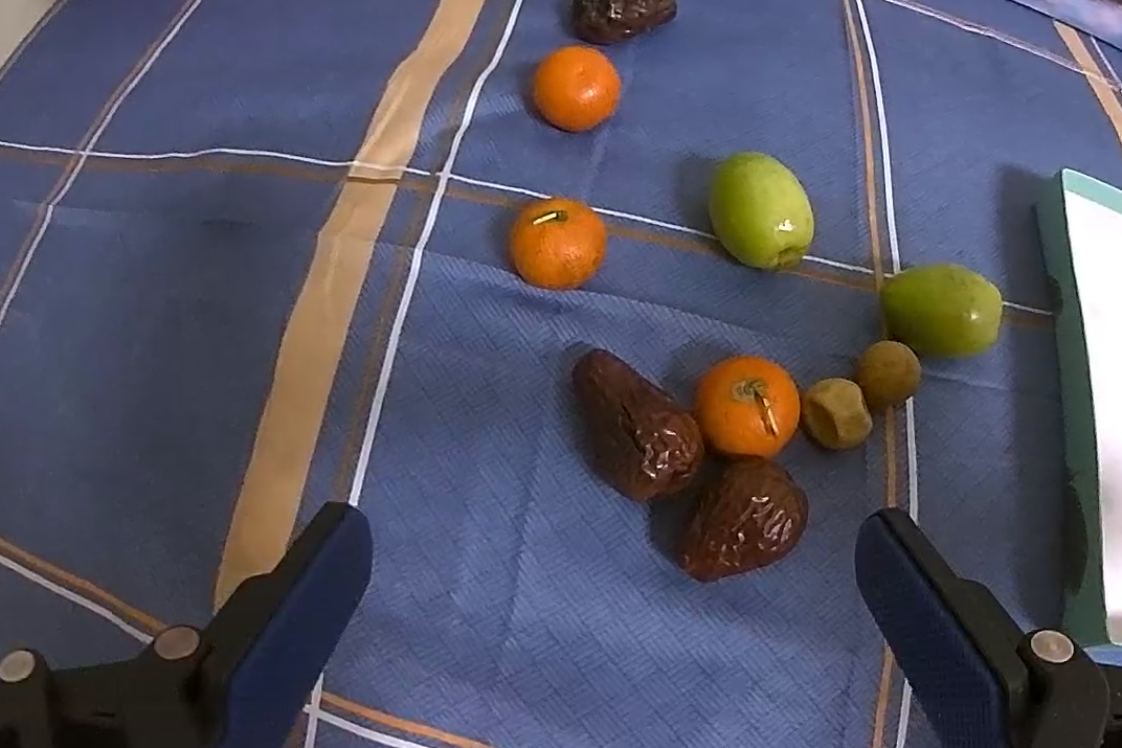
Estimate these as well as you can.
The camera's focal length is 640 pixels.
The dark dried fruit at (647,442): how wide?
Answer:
About 3.2 centimetres.
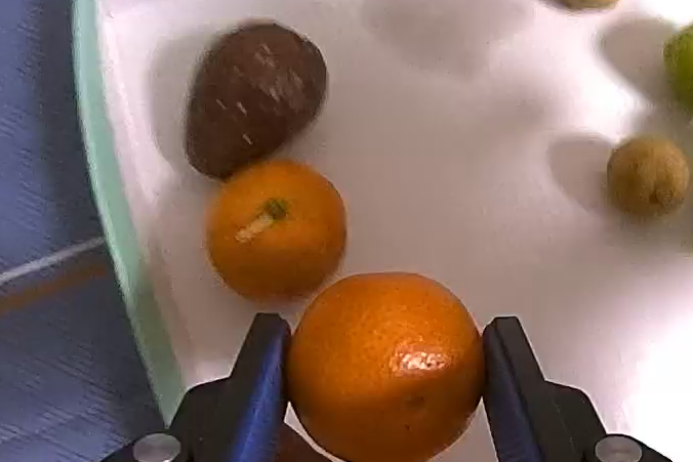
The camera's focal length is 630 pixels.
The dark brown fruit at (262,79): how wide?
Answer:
About 3.1 centimetres.
